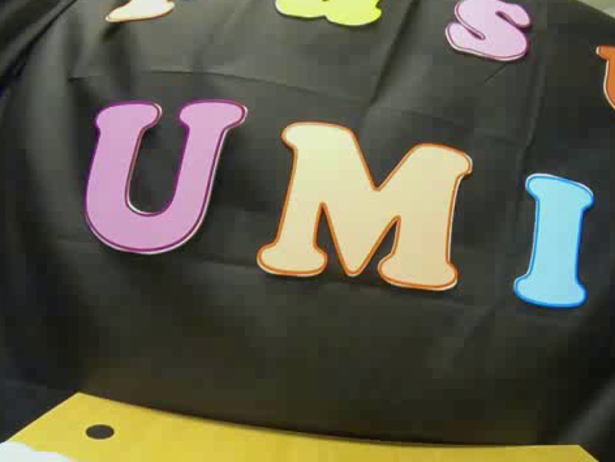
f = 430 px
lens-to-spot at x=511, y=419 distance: 26.6 in
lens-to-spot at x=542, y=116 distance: 30.7 in
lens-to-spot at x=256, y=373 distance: 28.1 in
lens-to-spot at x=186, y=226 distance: 28.2 in
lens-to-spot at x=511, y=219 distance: 29.1 in
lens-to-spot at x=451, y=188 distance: 28.7 in
